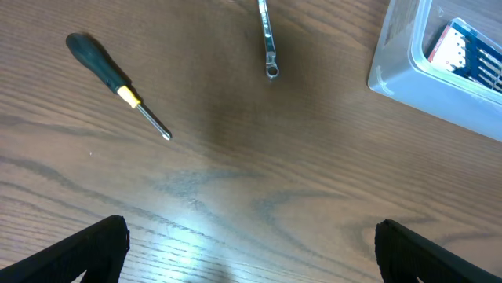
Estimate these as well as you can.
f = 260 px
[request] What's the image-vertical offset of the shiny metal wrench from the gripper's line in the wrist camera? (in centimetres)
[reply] up: 1.6
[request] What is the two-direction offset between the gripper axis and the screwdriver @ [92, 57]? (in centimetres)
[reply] left: 16.6, up: 3.5
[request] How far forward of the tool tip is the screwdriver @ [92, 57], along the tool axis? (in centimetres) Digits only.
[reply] 20.4
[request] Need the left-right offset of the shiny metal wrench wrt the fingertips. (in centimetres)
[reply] right: 2.4
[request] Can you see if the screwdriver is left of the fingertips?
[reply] Yep
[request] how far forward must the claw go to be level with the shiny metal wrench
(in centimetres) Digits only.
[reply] 23.5
